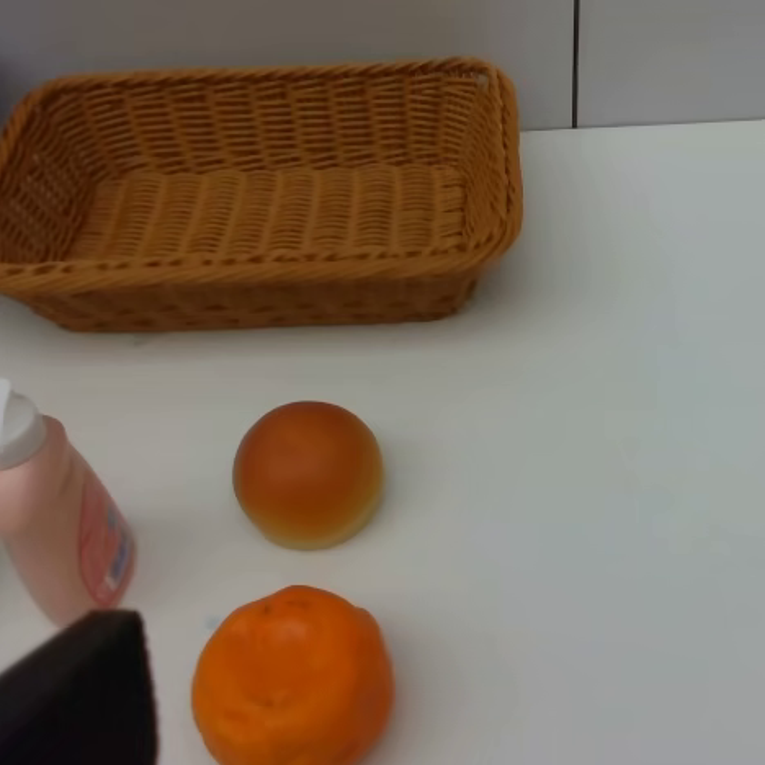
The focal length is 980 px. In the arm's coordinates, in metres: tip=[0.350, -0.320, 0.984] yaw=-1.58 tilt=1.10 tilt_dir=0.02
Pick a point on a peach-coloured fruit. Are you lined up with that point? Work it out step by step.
Peach-coloured fruit: pixel (308, 473)
Going straight down, the gripper lands: below the image
Offset right in the image: about -0.098 m
Offset up in the image: about 0.195 m
Image right, in the arm's axes = (cos(yaw), sin(yaw)) = (cos(-1.58), sin(-1.58)) = (-0.009, -1.000)
Image up, in the arm's axes = (-sin(yaw), cos(yaw)) = (1.000, -0.009)
Move = offset right * image right + offset up * image up = -0.098 * (-0.009, -1.000) + 0.195 * (1.000, -0.009) = (0.196, 0.096) m
Goal = tip + move = (0.350, -0.320) + (0.196, 0.096) = (0.546, -0.224) m
Distance to move = sqrt(0.196^2 + 0.096^2) = 0.218 m
Lined up (within 0.02 m)? 0.218 >= 0.02, so no
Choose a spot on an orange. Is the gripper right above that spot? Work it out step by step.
Orange: pixel (291, 684)
Going straight down, the gripper lands: below the image
Offset right in the image: about -0.089 m
Offset up in the image: about 0.095 m
Image right, in the arm's axes = (cos(yaw), sin(yaw)) = (cos(-1.58), sin(-1.58)) = (-0.009, -1.000)
Image up, in the arm's axes = (-sin(yaw), cos(yaw)) = (1.000, -0.009)
Move = offset right * image right + offset up * image up = -0.089 * (-0.009, -1.000) + 0.095 * (1.000, -0.009) = (0.096, 0.088) m
Goal = tip + move = (0.350, -0.320) + (0.096, 0.088) = (0.446, -0.232) m
Distance to move = sqrt(0.096^2 + 0.088^2) = 0.130 m
Lined up (within 0.02 m)? 0.130 >= 0.02, so no
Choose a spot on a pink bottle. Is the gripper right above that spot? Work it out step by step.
Pink bottle: pixel (49, 514)
Going straight down, the gripper lands: below the image
Offset right in the image: about -0.186 m
Offset up in the image: about 0.160 m
Image right, in the arm's axes = (cos(yaw), sin(yaw)) = (cos(-1.58), sin(-1.58)) = (-0.009, -1.000)
Image up, in the arm's axes = (-sin(yaw), cos(yaw)) = (1.000, -0.009)
Move = offset right * image right + offset up * image up = -0.186 * (-0.009, -1.000) + 0.160 * (1.000, -0.009) = (0.162, 0.185) m
Goal = tip + move = (0.350, -0.320) + (0.162, 0.185) = (0.512, -0.135) m
Distance to move = sqrt(0.162^2 + 0.185^2) = 0.246 m
Lined up (within 0.02 m)? 0.246 >= 0.02, so no
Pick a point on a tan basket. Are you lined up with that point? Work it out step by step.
Tan basket: pixel (257, 293)
Going straight down, the gripper lands: below the image
Offset right in the image: about -0.140 m
Offset up in the image: about 0.319 m
Image right, in the arm's axes = (cos(yaw), sin(yaw)) = (cos(-1.58), sin(-1.58)) = (-0.009, -1.000)
Image up, in the arm's axes = (-sin(yaw), cos(yaw)) = (1.000, -0.009)
Move = offset right * image right + offset up * image up = -0.140 * (-0.009, -1.000) + 0.319 * (1.000, -0.009) = (0.320, 0.137) m
Goal = tip + move = (0.350, -0.320) + (0.320, 0.137) = (0.670, -0.183) m
Distance to move = sqrt(0.320^2 + 0.137^2) = 0.348 m
Lined up (within 0.02 m)? 0.348 >= 0.02, so no
